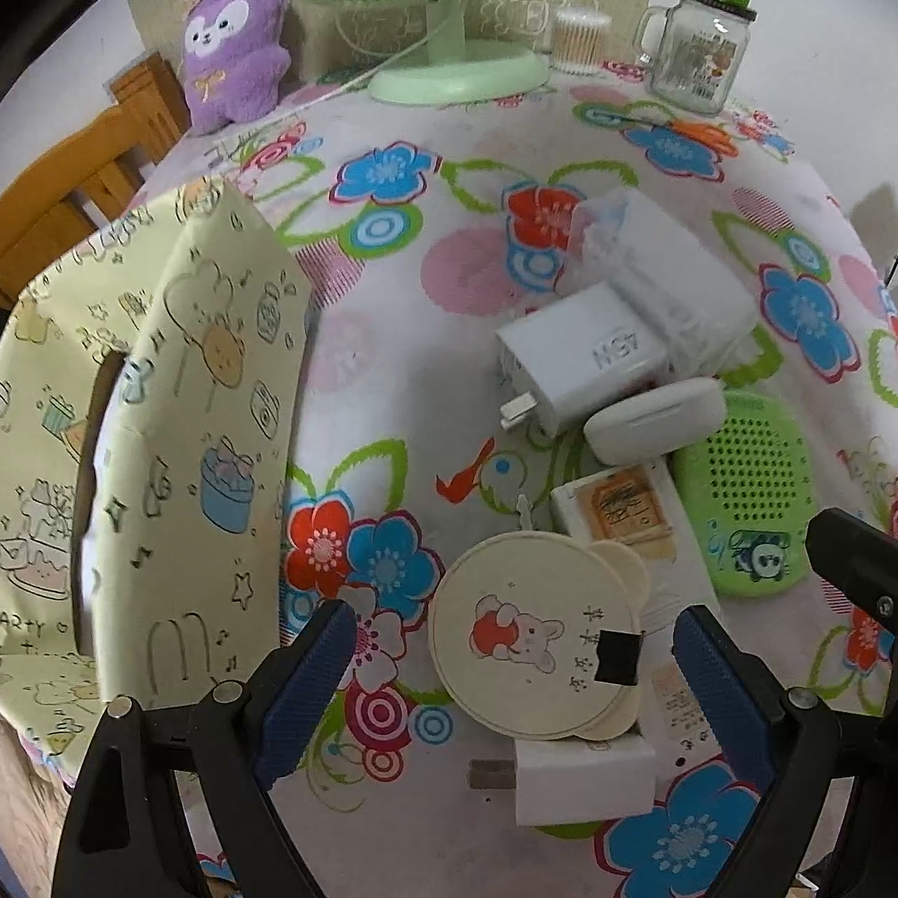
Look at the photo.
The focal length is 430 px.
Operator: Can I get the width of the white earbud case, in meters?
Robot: 0.023 meters.
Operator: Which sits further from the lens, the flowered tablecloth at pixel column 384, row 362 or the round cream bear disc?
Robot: The flowered tablecloth.
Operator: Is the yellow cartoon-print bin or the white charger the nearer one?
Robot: The yellow cartoon-print bin.
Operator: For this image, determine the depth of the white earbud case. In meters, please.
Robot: 0.142 meters.
